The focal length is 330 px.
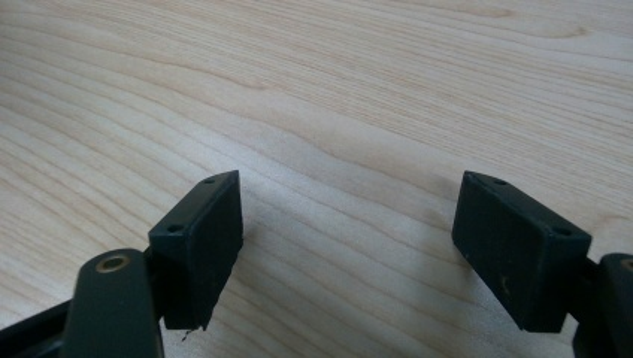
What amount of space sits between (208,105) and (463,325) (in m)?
0.123

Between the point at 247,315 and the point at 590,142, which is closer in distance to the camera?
the point at 247,315

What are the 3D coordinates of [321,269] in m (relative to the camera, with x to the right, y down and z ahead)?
(0.002, 0.029, 0.103)

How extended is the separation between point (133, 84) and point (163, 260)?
0.111 meters

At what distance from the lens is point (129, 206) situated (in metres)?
0.115

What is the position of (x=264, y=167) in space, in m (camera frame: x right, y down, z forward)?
(-0.019, -0.004, 0.121)

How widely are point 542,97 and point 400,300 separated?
10.5cm

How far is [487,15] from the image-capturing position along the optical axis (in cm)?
16.1

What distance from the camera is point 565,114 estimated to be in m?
0.130

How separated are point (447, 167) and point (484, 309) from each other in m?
0.049

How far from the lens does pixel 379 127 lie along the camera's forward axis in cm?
12.9

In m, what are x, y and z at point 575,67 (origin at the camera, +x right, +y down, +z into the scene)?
(0.115, -0.049, 0.142)

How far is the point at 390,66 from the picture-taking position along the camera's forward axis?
14.5 centimetres

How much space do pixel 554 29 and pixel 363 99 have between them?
10.4cm

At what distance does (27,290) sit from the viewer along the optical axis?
0.335ft

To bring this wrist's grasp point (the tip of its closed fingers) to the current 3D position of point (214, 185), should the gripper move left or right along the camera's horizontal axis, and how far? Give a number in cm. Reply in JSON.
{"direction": "left", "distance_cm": 3.5}

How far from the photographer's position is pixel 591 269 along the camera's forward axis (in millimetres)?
63

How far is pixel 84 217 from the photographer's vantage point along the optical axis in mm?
114

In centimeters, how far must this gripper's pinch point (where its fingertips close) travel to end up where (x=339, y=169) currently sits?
1.3

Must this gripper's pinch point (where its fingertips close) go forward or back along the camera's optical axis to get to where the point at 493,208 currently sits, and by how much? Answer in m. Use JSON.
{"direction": "back", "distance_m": 0.037}

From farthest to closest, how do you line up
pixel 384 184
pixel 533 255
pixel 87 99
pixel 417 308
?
pixel 87 99, pixel 384 184, pixel 417 308, pixel 533 255

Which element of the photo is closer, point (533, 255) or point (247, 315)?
point (533, 255)

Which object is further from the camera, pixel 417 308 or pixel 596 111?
pixel 596 111

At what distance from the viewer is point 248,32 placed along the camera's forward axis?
0.159 meters

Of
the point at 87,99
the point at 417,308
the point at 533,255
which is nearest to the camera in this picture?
the point at 533,255

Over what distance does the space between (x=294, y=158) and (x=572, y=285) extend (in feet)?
0.290

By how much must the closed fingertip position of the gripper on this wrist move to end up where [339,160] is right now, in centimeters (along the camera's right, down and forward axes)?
(0.0, -1.3, 1.0)
